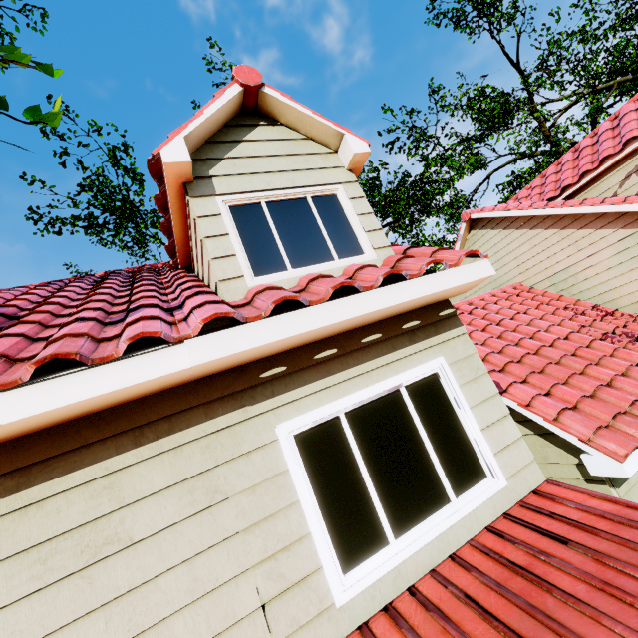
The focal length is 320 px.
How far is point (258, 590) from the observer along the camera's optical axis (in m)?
2.30

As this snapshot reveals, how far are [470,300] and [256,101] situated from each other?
25.2ft

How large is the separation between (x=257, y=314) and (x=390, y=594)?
8.09 feet

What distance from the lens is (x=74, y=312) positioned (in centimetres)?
306

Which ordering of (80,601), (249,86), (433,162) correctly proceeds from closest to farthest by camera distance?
(80,601)
(249,86)
(433,162)

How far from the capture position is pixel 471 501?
3025mm

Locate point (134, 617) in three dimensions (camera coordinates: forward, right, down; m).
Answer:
(2.05, -1.19, 1.92)

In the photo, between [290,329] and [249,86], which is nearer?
[290,329]

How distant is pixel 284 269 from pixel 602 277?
30.1 ft

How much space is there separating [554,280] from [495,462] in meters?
8.33

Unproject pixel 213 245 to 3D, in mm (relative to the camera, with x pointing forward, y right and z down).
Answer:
(3193, -1053, -733)

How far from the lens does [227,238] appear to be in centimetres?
328

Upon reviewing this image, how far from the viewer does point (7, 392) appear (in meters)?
1.90

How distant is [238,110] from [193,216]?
171cm

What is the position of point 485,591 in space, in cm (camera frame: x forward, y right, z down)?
(236, 123, 202)

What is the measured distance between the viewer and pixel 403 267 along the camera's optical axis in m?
3.45

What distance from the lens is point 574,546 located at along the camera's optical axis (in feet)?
8.13

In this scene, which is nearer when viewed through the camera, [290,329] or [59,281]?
[290,329]

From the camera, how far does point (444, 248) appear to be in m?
3.89

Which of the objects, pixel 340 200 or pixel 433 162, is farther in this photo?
pixel 433 162

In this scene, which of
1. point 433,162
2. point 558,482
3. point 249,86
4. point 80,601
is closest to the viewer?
point 80,601

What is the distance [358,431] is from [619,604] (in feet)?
6.44

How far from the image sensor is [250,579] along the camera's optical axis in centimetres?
231
